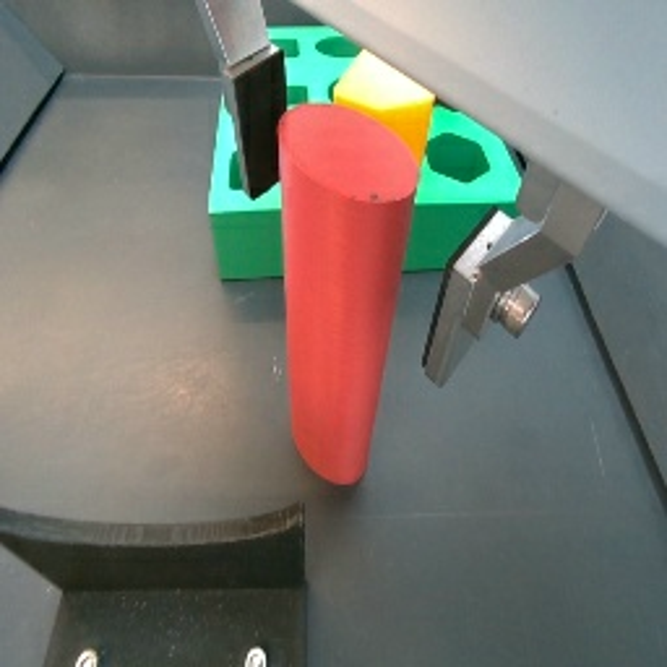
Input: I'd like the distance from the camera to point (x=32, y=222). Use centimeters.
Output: Close to 34 cm.
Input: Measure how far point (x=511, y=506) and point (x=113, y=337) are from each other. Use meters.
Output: It comes to 0.27 m.
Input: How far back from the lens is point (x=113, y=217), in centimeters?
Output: About 34 cm from the camera.
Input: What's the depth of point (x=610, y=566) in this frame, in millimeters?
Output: About 219 mm from the camera.
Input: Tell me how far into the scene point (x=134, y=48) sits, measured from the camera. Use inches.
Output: It's roughly 18 in from the lens.
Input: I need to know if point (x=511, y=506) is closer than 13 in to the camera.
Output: Yes
